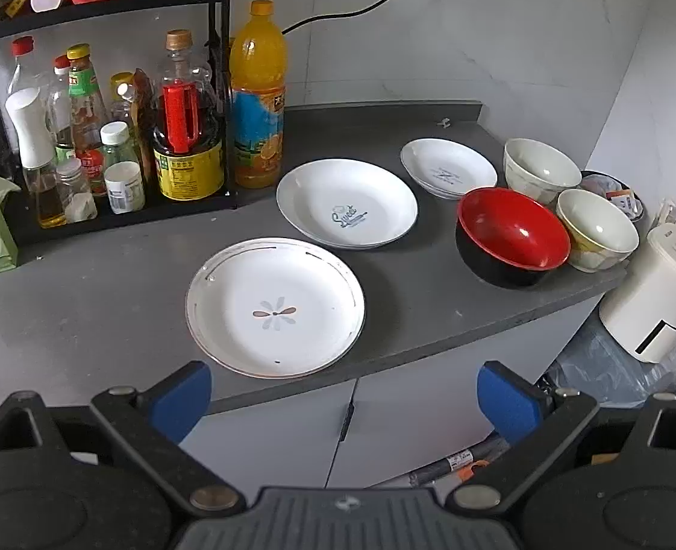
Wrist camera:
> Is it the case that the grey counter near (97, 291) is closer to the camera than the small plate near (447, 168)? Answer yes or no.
yes
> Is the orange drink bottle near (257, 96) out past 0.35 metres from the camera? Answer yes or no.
yes
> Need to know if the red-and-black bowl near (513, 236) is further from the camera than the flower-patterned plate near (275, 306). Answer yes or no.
yes
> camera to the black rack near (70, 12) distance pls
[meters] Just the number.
0.396
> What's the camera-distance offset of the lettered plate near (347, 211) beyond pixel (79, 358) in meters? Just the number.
0.222
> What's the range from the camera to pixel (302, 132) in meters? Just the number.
0.838
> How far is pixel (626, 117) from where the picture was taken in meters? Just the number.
1.101
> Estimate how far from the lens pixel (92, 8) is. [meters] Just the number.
0.403
